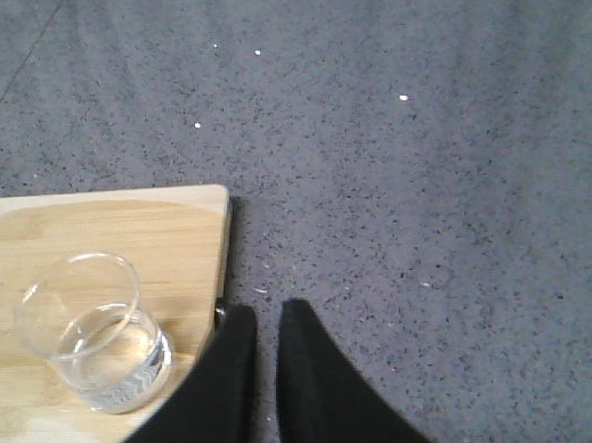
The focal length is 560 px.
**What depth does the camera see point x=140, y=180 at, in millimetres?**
377mm.

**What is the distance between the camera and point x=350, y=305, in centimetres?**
29.7cm.

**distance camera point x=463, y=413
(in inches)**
10.1in.

